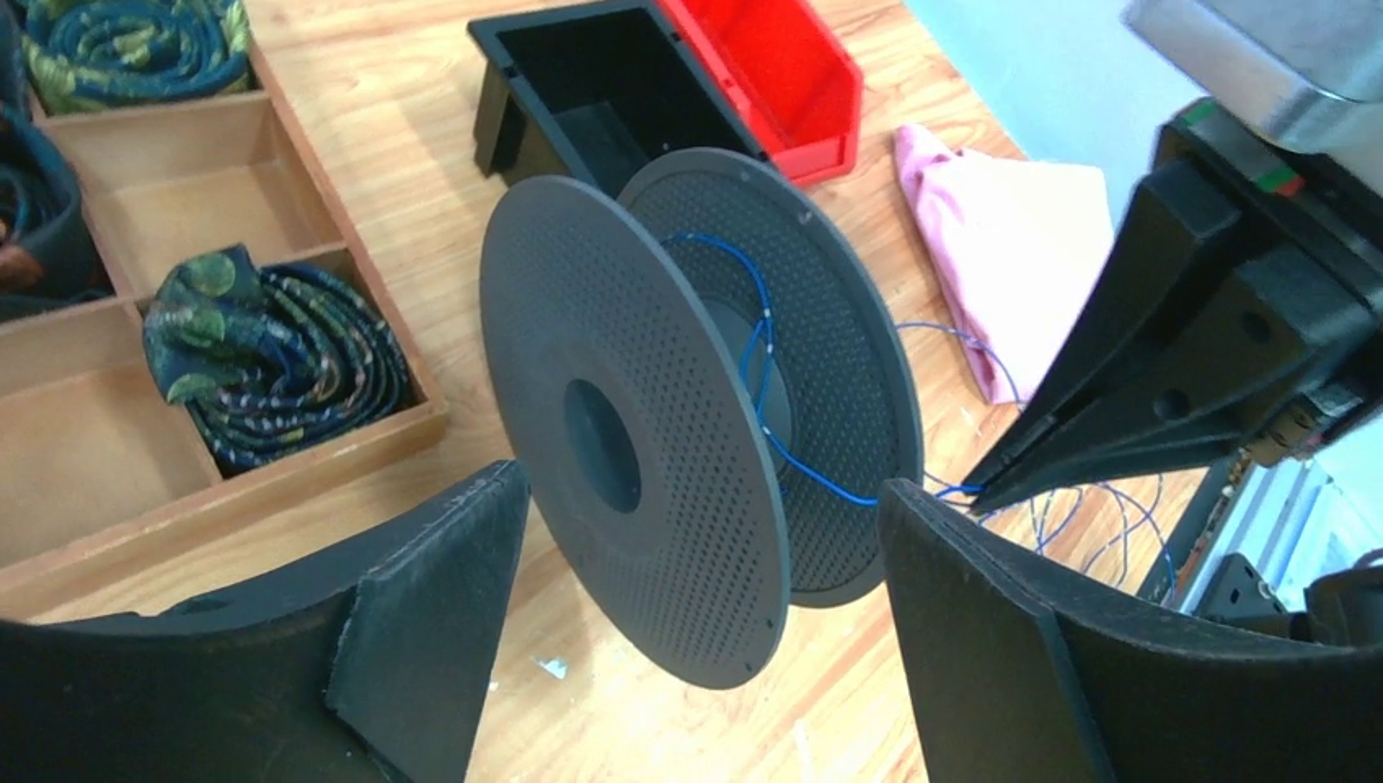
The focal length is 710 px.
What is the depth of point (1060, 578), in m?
0.09
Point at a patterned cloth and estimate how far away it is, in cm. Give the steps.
Pixel: (271, 349)
Edges: (160, 387), (369, 306)
Apparent size = sqrt((369 - 160)^2 + (387 - 306)^2) = 224 px
Physical size ≈ 8.2 cm
Distance = focal length * physical size / apparent size = 710 * 8.2 / 224 = 26.0 cm
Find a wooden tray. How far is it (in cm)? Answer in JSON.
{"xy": [199, 172], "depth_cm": 33.7}
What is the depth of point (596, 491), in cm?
28.4
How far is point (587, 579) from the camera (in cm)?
31.3
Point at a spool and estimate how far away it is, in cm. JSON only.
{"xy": [703, 534], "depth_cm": 22.3}
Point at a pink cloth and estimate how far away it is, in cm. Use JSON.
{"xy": [1010, 216], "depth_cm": 57.3}
